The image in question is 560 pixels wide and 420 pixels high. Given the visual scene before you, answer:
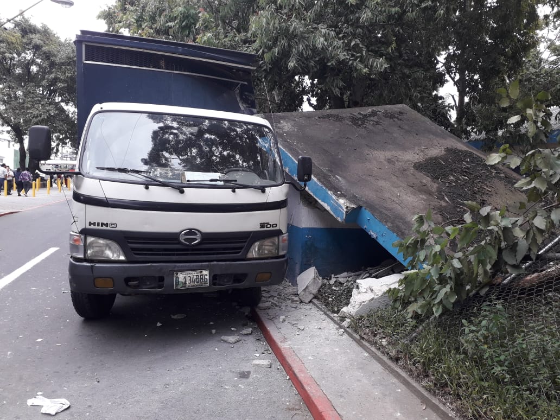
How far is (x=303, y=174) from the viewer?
16.5ft

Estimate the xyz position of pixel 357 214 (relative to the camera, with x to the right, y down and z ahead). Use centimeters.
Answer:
(87, 5, 524)

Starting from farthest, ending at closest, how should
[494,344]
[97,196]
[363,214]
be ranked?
[363,214] > [97,196] > [494,344]

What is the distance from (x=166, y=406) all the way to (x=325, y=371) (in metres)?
1.28

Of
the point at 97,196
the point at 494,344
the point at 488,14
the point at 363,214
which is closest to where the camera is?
the point at 494,344

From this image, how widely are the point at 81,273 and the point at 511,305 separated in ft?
11.9

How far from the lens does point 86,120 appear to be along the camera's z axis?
575cm

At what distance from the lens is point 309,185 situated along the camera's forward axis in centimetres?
567

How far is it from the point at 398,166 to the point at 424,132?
1.47 m

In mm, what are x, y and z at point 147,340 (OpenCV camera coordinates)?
(-1310, 1288, 4602)

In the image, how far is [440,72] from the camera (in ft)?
40.5

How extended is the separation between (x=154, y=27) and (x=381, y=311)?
998 centimetres

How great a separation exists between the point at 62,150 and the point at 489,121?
45.6 metres

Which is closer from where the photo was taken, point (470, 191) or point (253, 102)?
point (470, 191)

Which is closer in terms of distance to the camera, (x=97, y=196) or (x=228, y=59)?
(x=97, y=196)

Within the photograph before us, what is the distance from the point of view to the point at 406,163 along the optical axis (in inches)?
250

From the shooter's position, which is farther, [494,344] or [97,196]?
[97,196]

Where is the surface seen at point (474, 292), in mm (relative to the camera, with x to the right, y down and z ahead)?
(1657, 705, 3971)

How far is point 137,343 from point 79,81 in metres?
3.43

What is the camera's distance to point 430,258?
371 cm

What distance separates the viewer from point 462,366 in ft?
11.0

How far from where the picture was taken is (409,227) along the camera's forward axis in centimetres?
496

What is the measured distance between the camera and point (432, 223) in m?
3.88
